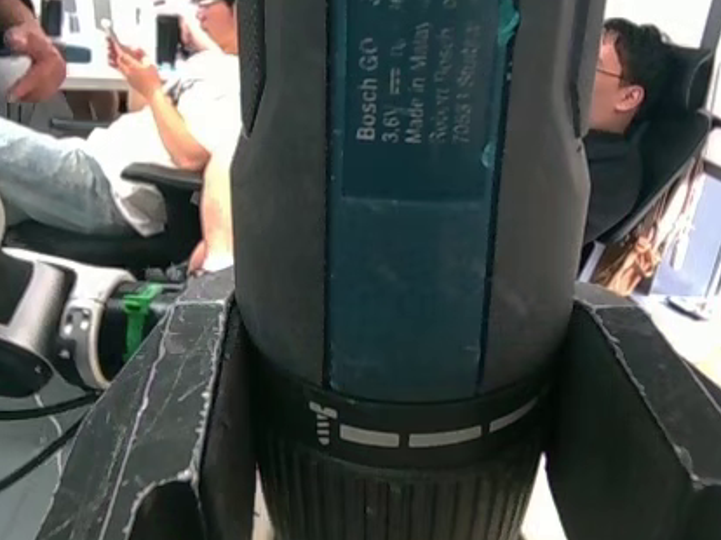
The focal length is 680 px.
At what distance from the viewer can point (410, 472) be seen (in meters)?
0.077

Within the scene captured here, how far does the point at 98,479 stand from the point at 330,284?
0.027 metres

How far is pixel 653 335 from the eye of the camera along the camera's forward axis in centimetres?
7.4

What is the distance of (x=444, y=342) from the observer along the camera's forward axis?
0.069 metres

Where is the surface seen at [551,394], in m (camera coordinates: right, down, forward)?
(0.022, 0.014, 0.083)

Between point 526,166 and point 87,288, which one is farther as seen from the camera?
point 87,288

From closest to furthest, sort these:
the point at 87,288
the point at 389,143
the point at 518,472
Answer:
the point at 389,143 → the point at 518,472 → the point at 87,288

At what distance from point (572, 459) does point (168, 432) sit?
4.7 centimetres

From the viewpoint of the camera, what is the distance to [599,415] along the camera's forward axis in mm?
74

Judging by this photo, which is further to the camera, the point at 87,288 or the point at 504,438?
the point at 87,288

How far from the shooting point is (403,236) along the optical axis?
6.4 cm

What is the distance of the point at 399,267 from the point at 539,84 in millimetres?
21

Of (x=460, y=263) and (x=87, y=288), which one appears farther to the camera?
(x=87, y=288)

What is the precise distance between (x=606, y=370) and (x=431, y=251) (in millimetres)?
24

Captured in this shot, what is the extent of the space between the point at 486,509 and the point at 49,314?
326mm

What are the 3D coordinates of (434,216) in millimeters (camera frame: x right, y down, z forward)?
(7, -5, 64)

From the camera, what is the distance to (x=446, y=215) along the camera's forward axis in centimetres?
6.4

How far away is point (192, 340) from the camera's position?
74mm

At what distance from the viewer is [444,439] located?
0.075 meters

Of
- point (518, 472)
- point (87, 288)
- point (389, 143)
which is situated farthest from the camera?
point (87, 288)

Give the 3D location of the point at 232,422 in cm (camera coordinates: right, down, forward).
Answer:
(-1.3, 1.5, 7.1)

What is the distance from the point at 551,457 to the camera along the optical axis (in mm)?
89
